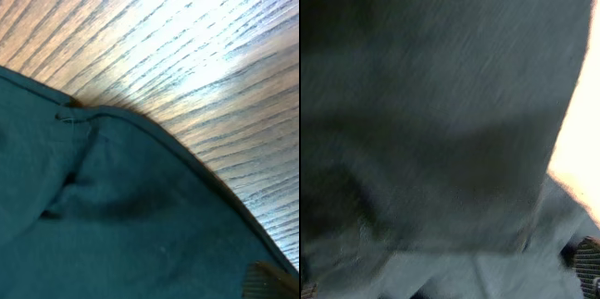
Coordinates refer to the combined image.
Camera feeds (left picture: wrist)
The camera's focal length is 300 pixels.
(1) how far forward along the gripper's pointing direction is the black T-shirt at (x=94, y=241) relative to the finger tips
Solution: roughly 10.1 centimetres
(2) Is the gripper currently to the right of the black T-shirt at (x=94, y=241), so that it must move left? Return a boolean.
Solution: true
